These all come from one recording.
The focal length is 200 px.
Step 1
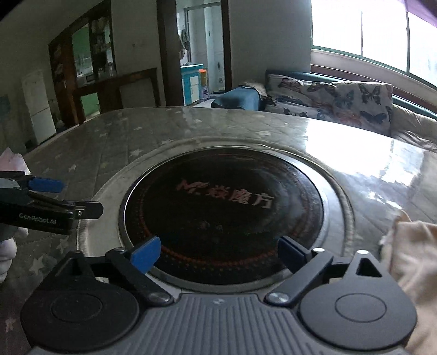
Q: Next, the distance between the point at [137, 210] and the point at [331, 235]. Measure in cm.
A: 20.4
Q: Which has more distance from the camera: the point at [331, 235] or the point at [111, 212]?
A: point at [111, 212]
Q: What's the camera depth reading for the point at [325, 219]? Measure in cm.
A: 18.6
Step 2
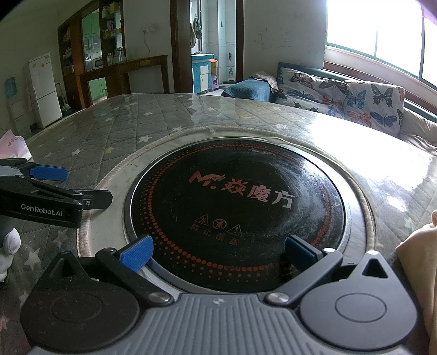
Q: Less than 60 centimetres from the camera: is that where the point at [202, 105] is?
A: yes
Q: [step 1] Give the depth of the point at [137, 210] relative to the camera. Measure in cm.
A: 21.3
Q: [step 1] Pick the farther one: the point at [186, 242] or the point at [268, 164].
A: point at [268, 164]
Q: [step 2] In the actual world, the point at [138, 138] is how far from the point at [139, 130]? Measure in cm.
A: 4.1
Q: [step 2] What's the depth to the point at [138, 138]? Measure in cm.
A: 30.5
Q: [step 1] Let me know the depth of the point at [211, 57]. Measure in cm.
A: 361.2
